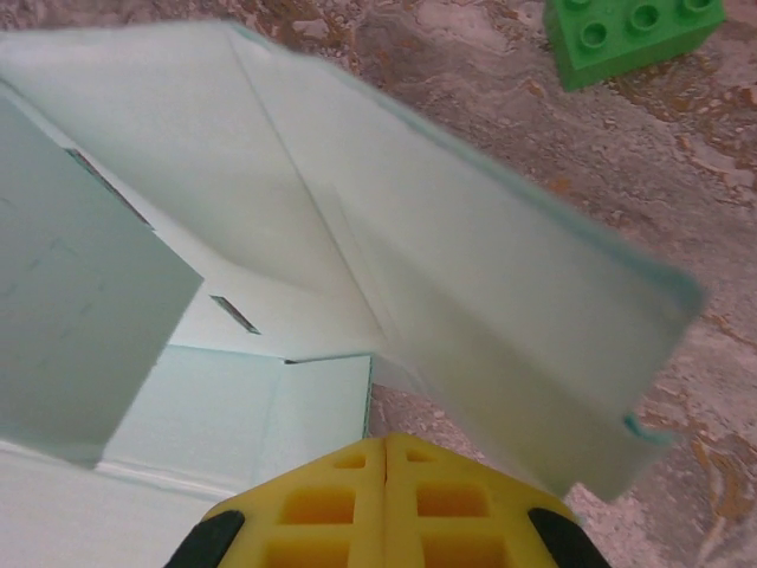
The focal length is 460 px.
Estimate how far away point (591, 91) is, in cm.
17.4
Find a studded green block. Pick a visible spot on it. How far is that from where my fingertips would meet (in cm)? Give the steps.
Where the fingertips would meet: at (385, 459), depth ~ 9.3 cm
Studded green block: at (627, 36), depth ~ 15.3 cm
Ahead = object depth - fingertip depth = 15.3 - 9.3 = 6.0 cm
Right of the fingertips ~ 8.2 cm
Down from the fingertips ~ -11.9 cm
Total distance = sqrt(ahead**2 + right**2 + down**2) = sqrt(6.0**2 + 8.2**2 + (-11.9)**2) = 15.6 cm
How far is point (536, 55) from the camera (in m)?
0.18
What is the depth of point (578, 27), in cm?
15.7
